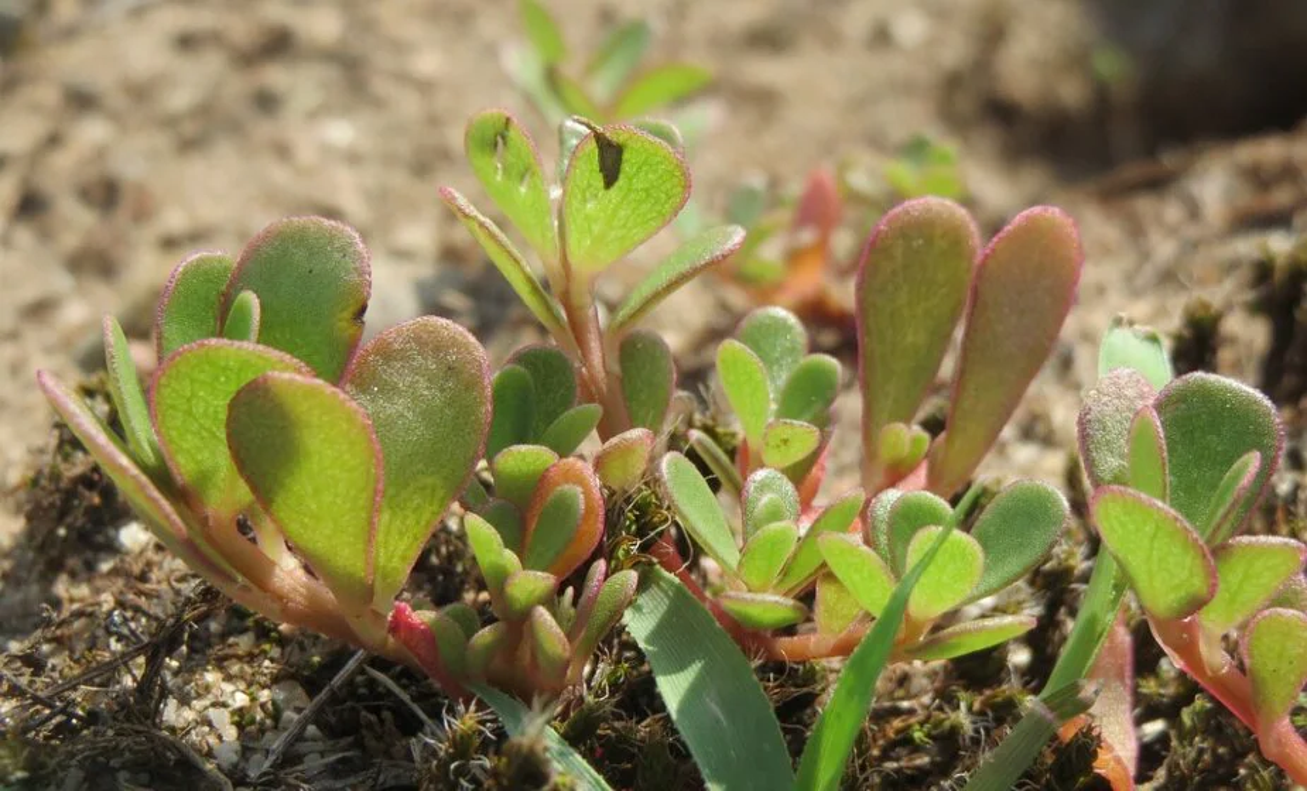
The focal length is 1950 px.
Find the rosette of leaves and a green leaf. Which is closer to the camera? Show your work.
Rosette of leaves: pixel (293, 430), depth ≈ 13.7 cm
Green leaf: pixel (1006, 334), depth ≈ 16.8 cm
Comparison: 13.7 < 16.8
Closer: rosette of leaves
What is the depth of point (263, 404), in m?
0.135
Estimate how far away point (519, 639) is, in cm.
15.1
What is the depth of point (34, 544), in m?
0.183
